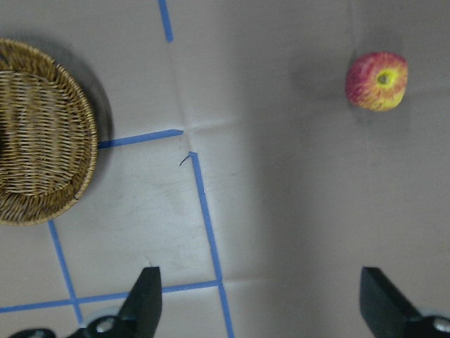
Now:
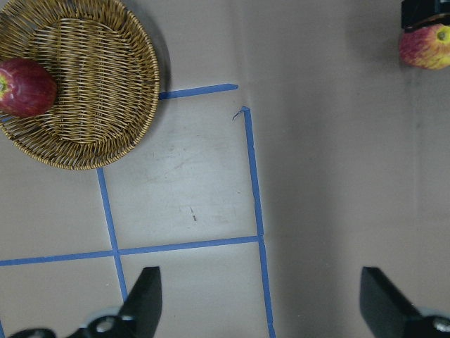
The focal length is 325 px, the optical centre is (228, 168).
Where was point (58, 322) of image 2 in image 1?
out of view
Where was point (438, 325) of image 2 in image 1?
on the gripper
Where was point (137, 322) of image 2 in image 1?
on the gripper
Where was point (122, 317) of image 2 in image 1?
on the gripper
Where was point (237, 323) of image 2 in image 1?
out of view
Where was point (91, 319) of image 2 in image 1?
on the gripper
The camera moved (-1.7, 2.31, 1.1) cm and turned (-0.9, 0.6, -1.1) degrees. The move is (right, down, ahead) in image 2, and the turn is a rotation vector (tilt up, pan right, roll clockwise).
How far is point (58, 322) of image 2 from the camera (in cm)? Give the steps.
In image 1: out of view, so can't triangulate
Depth ~ 54.6 cm
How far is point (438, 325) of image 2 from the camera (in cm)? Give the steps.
In image 1: it moves with the camera, so can't triangulate
Depth ~ 9.8 cm
